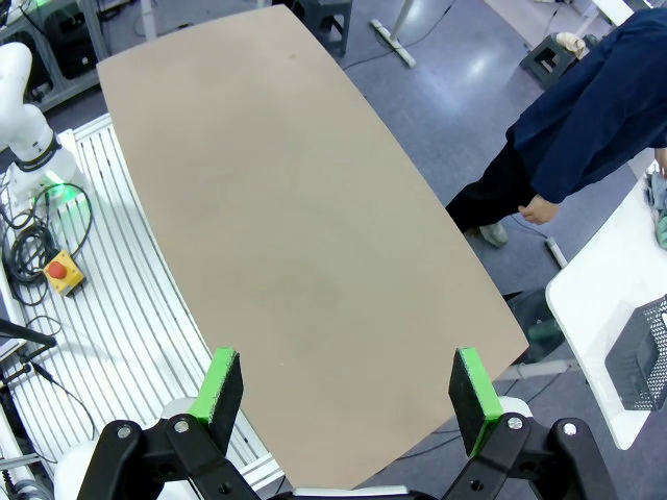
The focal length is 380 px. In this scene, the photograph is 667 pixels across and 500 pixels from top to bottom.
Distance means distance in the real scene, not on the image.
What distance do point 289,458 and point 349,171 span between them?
1.996ft

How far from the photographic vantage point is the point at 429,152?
2.04m

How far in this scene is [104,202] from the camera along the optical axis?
82.8 cm

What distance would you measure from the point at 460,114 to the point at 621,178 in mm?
1663

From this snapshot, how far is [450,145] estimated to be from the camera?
2.10 m

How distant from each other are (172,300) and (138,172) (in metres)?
0.29

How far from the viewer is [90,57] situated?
166.3 centimetres

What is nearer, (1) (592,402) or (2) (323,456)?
(2) (323,456)

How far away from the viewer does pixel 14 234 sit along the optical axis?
72.4 centimetres

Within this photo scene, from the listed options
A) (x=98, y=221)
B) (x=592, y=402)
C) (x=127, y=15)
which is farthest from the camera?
(x=127, y=15)

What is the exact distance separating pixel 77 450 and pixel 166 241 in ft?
1.46

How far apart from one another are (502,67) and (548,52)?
1.781ft

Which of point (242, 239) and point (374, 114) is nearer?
point (242, 239)

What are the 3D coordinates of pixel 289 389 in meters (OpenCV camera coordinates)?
(-0.084, 0.237, 0.658)

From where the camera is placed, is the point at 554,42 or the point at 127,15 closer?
the point at 127,15

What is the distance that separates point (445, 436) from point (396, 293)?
1154mm

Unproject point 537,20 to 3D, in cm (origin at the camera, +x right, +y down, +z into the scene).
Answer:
(213.6, -252.9, 302.0)

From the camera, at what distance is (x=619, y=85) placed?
61.8cm

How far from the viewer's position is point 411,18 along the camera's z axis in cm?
249.1

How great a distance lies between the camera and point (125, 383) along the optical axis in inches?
28.04

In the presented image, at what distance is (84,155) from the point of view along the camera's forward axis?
2.796ft

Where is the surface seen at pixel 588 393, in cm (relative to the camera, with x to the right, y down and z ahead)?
(148.5, 79.0, 177.1)

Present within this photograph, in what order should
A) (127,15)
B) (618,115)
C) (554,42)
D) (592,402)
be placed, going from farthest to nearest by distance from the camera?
(554,42) > (127,15) > (592,402) > (618,115)
